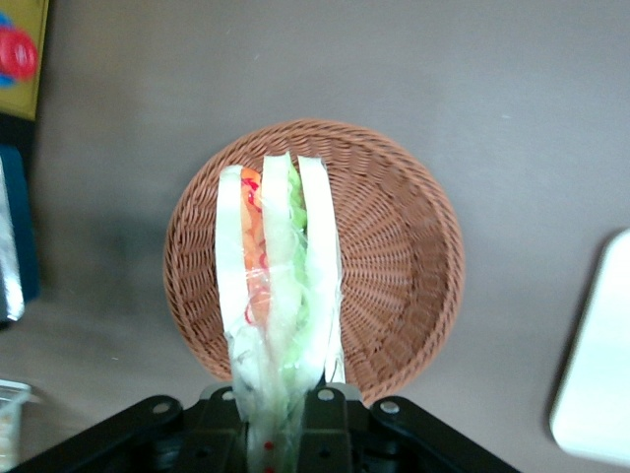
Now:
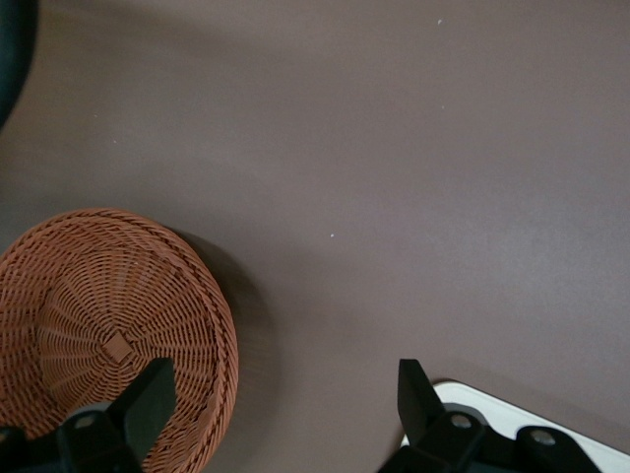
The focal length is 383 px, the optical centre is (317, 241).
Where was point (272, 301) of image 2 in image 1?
[454, 191]
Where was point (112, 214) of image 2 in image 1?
[305, 123]
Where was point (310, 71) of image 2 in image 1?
out of view
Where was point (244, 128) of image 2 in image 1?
[401, 18]
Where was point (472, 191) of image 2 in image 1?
out of view
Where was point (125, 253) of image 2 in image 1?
hidden
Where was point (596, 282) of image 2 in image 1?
out of view
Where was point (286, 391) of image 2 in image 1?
[479, 272]
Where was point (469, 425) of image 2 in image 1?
on the gripper
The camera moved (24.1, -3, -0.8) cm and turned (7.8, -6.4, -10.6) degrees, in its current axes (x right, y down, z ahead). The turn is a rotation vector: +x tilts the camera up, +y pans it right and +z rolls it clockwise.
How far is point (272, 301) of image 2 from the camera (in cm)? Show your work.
In image 1: (454, 191)
Lens distortion: small
With the camera's turn undone = (454, 191) rotated by (-7.8, 6.4, 10.6) degrees = (506, 273)
Parallax in x = 506 - 272 = 234 px
Pixels from centre = 506 - 317 = 189 px
Depth = (focal length · move right - pixels from centre · move ahead) / parallax = (383 · 24.1 - 189 · (-0.8)) / 234 = (9230.3 - (-151.2)) / 234 = 9381.5 / 234 = 40.1 cm
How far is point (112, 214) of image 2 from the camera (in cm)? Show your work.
In image 1: (305, 123)
Lens distortion: small
With the camera's turn undone = (305, 123) rotated by (-7.8, 6.4, 10.6) degrees = (364, 181)
Parallax in x = 364 - 112 = 252 px
Pixels from centre = 364 - 317 = 47 px
Depth = (focal length · move right - pixels from centre · move ahead) / parallax = (383 · 24.1 - 47 · (-0.8)) / 252 = (9230.3 - (-37.6)) / 252 = 9267.9 / 252 = 36.8 cm
